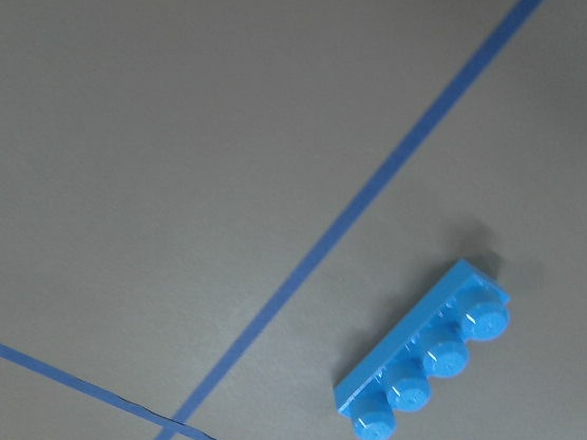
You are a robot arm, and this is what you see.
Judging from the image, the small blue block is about 0.122m long.
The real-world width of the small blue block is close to 0.040m.
